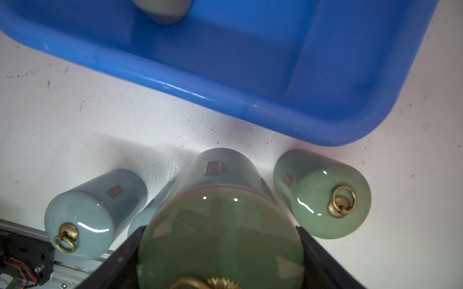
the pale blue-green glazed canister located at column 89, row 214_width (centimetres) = 7.4
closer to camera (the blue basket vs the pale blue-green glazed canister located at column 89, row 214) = pale blue-green glazed canister
